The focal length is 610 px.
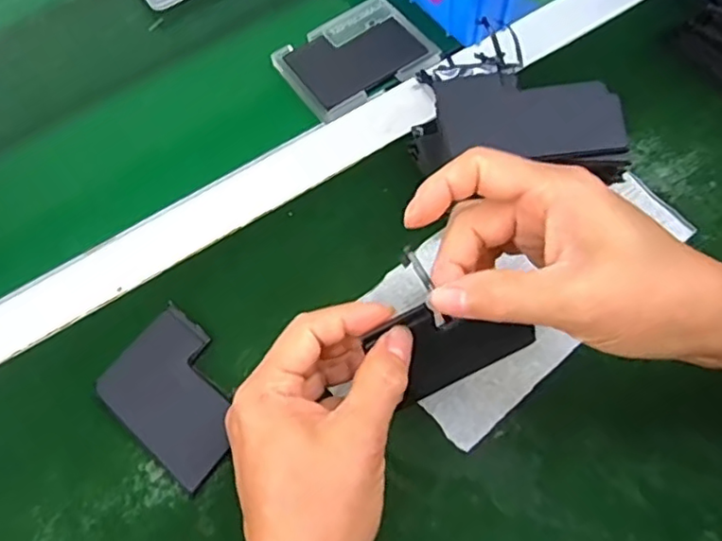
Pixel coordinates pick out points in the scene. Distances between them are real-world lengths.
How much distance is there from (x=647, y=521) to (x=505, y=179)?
17.7cm

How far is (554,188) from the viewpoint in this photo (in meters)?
0.250

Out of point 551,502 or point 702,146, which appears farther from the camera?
point 702,146

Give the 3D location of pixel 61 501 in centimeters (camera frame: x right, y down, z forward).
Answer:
(-16.2, 12.3, 32.4)

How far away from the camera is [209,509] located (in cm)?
32.1

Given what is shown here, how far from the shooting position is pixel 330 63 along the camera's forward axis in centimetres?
43.9

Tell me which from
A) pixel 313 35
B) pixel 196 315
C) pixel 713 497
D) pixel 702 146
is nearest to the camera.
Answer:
pixel 713 497

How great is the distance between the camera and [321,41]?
44.9 centimetres

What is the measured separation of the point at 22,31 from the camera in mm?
484

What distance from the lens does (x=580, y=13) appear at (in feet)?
1.542

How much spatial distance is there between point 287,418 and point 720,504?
207 mm

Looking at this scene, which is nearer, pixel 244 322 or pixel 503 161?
pixel 503 161

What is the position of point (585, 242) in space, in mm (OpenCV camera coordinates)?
(84, -12, 246)

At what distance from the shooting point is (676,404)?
329mm

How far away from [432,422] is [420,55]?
0.844 ft

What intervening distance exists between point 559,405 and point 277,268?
0.571 ft

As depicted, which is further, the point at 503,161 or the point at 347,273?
the point at 347,273

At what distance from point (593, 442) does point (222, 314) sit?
0.684 ft

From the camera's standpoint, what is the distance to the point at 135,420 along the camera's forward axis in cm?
33.5

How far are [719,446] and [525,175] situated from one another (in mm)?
172

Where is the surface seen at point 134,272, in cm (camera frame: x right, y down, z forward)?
(-14.8, 0.1, 38.0)

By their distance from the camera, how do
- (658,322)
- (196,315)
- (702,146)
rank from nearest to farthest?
(658,322)
(196,315)
(702,146)

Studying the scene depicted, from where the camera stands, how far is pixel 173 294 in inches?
14.52
